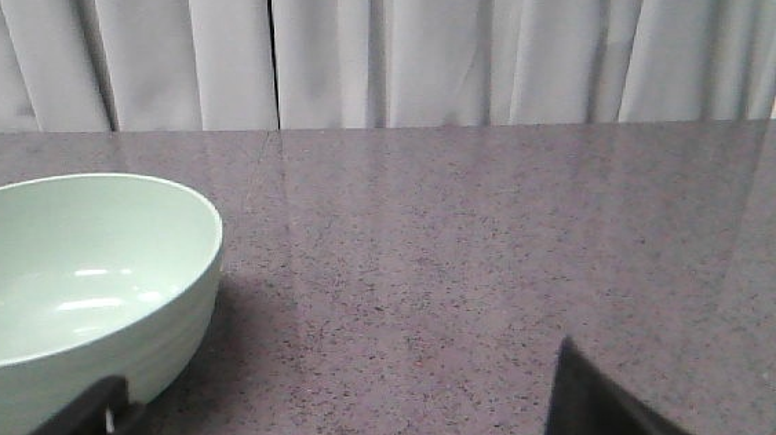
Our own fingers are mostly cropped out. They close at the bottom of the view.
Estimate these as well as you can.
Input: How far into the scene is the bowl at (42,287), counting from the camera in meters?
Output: 0.459
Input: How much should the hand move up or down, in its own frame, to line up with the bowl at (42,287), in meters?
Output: 0.124 down
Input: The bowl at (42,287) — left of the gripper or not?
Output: yes
